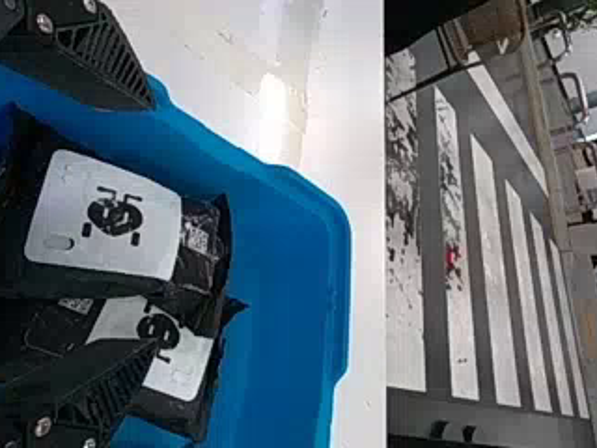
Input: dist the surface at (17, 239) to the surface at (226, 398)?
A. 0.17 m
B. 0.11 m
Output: A
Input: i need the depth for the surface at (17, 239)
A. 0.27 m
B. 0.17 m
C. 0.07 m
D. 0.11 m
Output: B
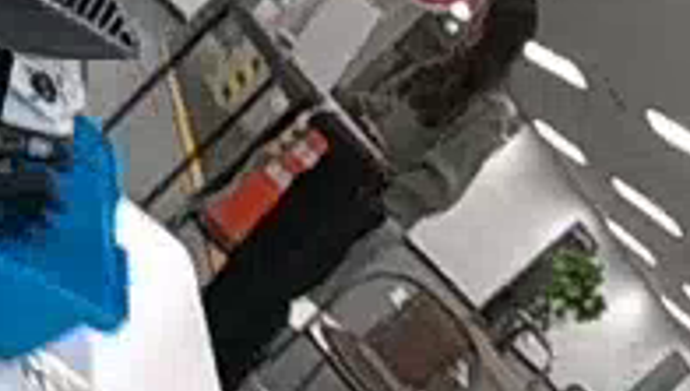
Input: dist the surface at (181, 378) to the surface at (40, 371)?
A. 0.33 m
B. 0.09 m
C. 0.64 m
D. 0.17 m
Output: D
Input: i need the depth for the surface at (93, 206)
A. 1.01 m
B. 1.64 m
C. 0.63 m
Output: C
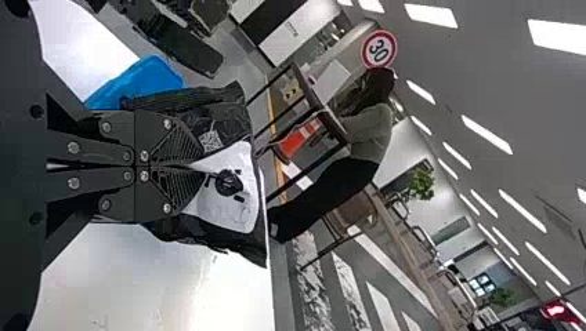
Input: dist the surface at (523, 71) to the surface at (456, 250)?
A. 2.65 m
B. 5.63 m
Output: B
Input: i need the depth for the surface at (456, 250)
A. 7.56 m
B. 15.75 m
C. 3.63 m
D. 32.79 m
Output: A
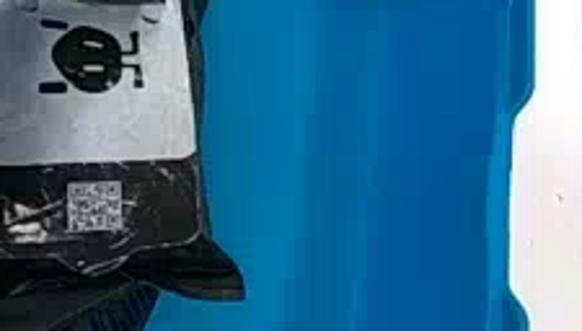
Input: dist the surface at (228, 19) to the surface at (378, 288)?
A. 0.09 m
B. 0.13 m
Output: B
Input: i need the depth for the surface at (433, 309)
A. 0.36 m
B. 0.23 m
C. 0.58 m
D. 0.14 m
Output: B
